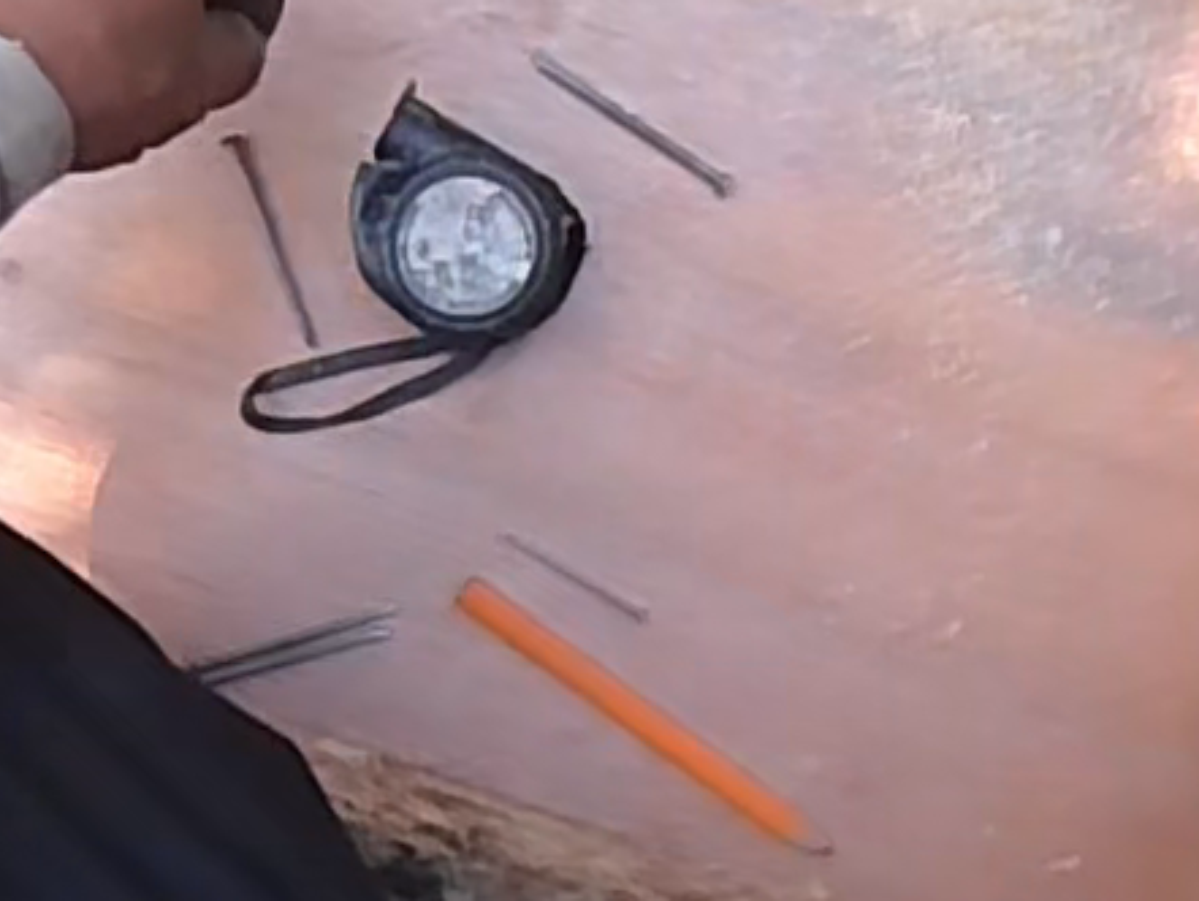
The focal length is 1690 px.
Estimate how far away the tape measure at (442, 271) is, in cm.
51.8
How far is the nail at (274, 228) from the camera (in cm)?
53.8
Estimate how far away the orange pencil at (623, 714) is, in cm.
55.7
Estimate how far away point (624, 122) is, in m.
0.52
